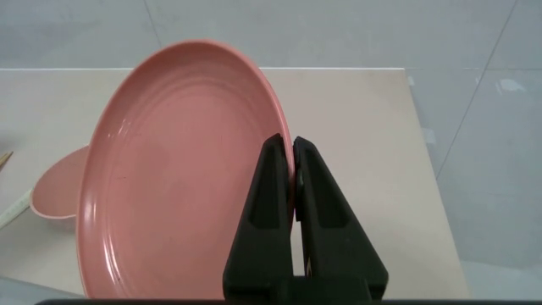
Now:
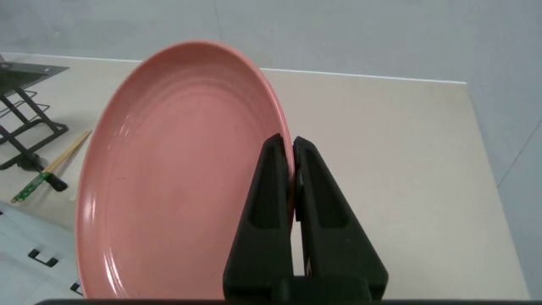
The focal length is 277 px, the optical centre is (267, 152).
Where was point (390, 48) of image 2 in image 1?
[331, 40]
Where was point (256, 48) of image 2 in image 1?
hidden
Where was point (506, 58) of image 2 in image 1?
[436, 43]
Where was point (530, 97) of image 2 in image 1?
[461, 78]
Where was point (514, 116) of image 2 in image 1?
[450, 97]
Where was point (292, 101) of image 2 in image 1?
hidden
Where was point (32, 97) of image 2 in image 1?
out of view
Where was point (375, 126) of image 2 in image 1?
[320, 119]
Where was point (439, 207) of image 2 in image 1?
[382, 196]
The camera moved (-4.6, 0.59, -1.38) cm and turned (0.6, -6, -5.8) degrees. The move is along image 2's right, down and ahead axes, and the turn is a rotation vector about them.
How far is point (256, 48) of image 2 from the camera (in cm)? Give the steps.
In image 1: hidden, so can't triangulate
Depth ≈ 75.8 cm
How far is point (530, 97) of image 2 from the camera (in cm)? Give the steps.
In image 1: (461, 78)
Lens distortion: too large to triangulate
Depth ≈ 57.4 cm
